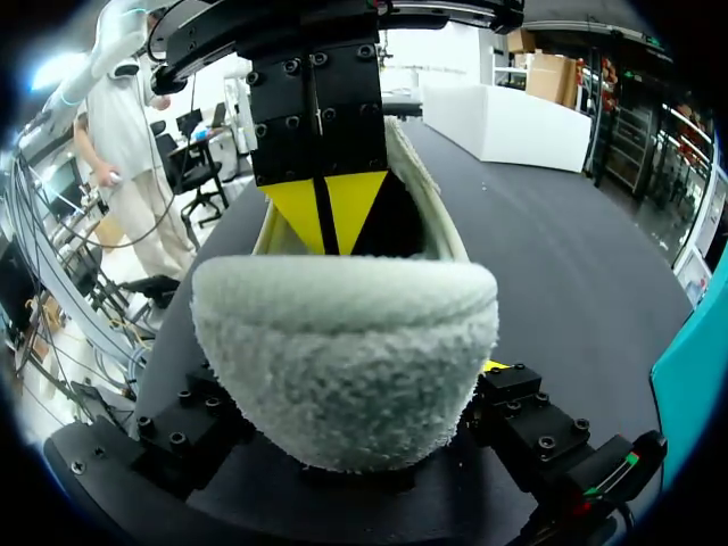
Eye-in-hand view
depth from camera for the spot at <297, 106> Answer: Approximately 64 mm.
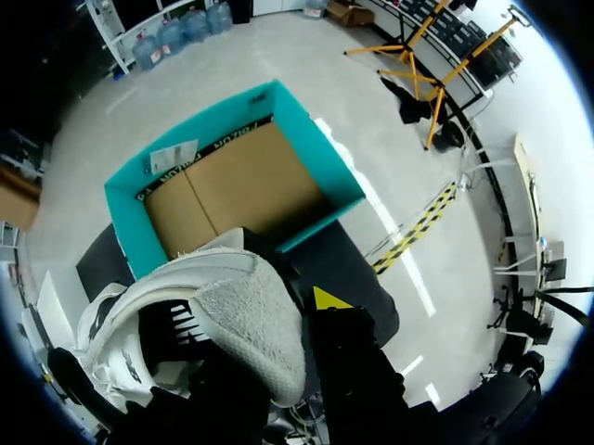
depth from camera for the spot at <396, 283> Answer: Approximately 1256 mm.
